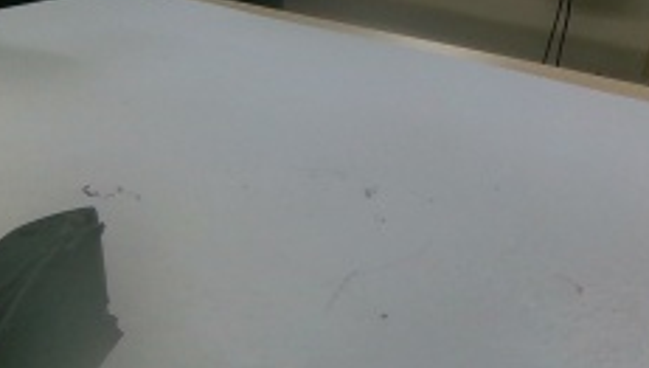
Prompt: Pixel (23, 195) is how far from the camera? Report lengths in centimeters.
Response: ~28.2 cm

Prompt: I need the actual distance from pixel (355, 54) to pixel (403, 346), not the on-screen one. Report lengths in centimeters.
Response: ~31.6 cm

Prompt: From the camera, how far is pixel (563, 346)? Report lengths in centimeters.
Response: ~20.2 cm

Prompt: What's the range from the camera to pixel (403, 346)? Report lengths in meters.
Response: ~0.201 m

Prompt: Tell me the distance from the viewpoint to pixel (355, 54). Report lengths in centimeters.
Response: ~47.7 cm

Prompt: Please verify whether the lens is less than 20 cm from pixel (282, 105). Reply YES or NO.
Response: NO

